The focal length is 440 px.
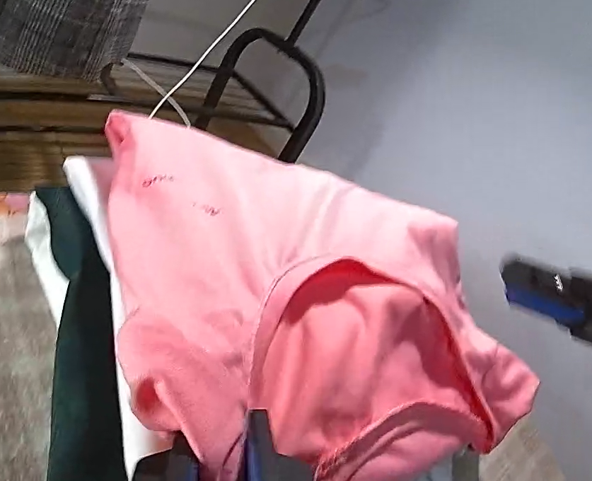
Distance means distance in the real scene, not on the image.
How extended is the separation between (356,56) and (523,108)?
1.494 ft

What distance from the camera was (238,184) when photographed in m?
0.210

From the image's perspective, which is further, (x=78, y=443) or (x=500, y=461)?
(x=500, y=461)

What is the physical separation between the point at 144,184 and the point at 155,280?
0.051m

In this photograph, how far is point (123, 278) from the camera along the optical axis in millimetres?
143

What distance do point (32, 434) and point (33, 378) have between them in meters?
0.028

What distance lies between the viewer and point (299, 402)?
150 millimetres

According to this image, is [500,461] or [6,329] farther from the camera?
[500,461]

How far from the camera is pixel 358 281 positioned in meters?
0.194

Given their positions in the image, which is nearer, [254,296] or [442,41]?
[254,296]

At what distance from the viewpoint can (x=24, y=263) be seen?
0.665 feet

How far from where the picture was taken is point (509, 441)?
346 mm

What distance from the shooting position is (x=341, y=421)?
0.518 feet

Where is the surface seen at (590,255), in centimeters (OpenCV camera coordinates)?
(60.5, 0.0, 75.0)

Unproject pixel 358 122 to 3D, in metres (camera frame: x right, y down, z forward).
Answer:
(0.167, -0.305, 1.102)

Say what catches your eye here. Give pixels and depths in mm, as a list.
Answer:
- small pink shirt (292, 303): 170 mm

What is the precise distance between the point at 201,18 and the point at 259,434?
1.203 meters

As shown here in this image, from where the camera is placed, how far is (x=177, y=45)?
1.111 meters
